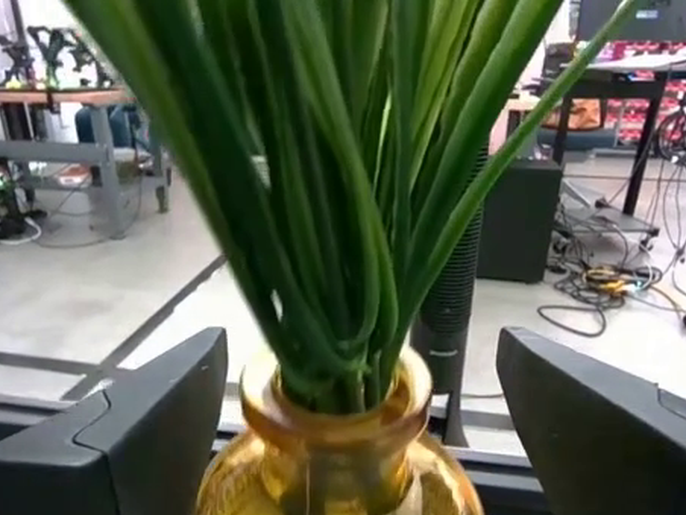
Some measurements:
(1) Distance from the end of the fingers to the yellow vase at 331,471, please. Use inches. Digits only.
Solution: 1.1
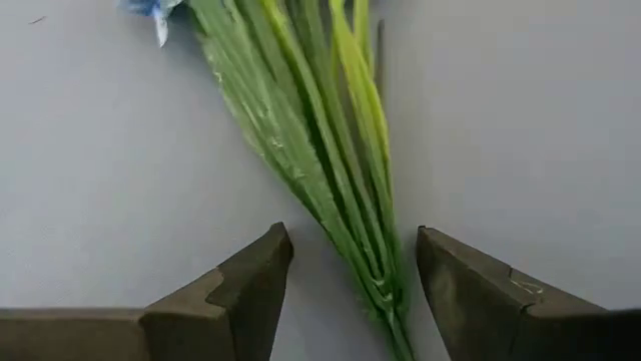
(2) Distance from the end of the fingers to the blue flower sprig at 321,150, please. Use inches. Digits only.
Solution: 1.3
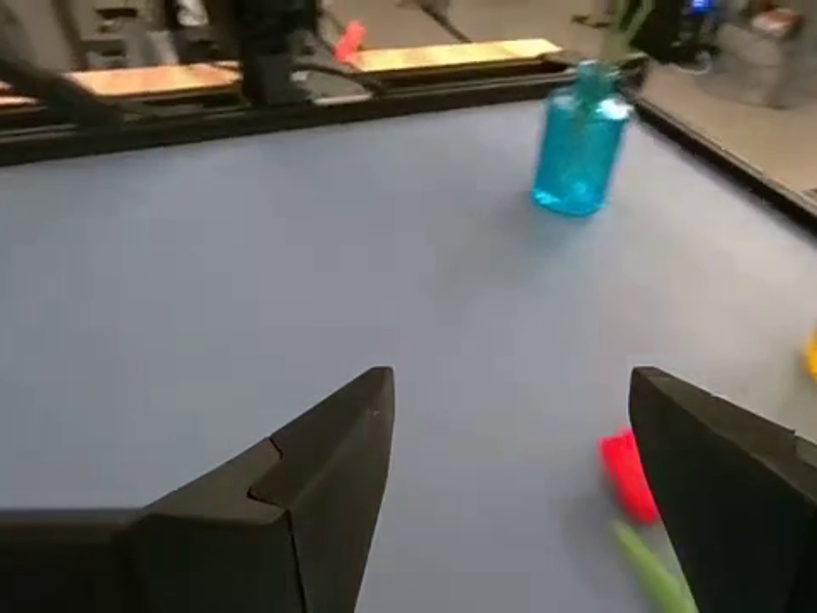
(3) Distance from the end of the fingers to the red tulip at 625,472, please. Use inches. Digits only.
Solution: 6.5
